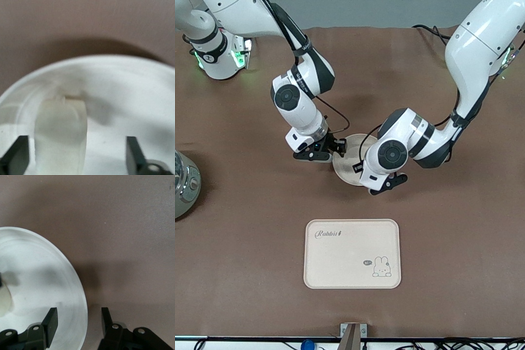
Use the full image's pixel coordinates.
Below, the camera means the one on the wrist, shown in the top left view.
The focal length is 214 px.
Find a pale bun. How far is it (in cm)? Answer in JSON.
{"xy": [60, 139], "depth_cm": 14.8}
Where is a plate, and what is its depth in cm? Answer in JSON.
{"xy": [160, 108], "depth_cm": 17.3}
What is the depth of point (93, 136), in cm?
19.3
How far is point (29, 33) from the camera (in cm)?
15.1
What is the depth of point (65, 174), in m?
0.157
